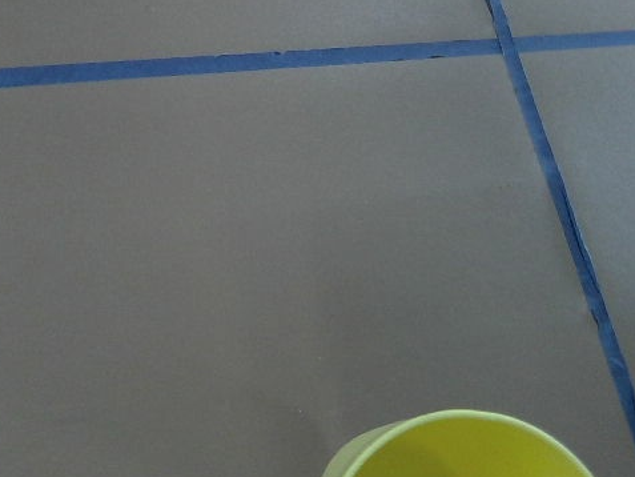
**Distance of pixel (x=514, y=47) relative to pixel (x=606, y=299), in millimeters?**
147 mm

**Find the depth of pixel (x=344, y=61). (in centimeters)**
32.2 cm

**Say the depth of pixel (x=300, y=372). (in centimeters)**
27.0 cm

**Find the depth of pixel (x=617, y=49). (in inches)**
14.9 in

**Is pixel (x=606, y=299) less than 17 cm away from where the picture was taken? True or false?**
false

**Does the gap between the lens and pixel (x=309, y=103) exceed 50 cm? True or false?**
false

